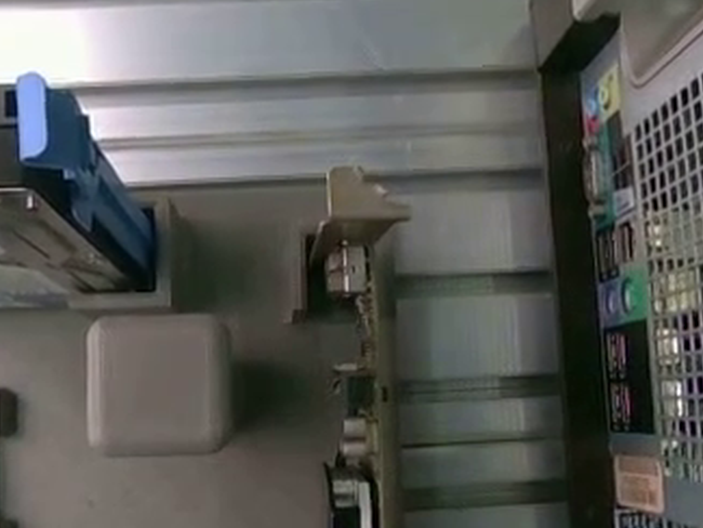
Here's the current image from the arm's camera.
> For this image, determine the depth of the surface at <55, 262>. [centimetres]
23.4
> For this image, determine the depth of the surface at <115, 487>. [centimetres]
30.3
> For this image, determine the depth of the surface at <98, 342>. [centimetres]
17.4
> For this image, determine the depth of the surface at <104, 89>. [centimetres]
33.6
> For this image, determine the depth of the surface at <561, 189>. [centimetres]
32.0
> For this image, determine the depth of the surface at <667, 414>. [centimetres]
26.3
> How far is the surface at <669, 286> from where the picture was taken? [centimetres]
26.2
